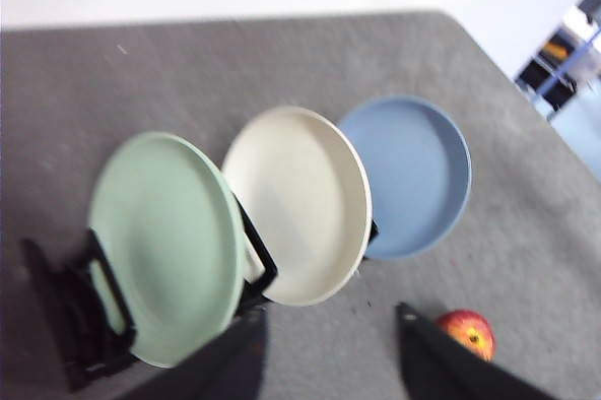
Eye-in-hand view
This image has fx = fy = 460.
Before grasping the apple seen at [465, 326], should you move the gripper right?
Yes.

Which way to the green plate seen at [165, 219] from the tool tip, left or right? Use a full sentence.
With respect to the fingers, the green plate seen at [165, 219] is located on the left.

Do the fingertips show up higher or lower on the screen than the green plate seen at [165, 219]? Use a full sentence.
The fingertips are lower in the photo.

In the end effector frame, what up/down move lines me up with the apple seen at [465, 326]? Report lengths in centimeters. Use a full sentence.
The gripper's vertical error to the apple seen at [465, 326], expressed in its own frame, is 21.8 cm down.

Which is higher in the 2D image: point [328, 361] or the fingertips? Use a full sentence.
In the 2D image, the fingertips appear higher than point [328, 361].

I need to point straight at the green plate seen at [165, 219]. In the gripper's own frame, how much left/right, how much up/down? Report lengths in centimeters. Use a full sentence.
The alignment correction needed for the green plate seen at [165, 219] in the gripper's frame is 15.4 cm left and 7.3 cm down.

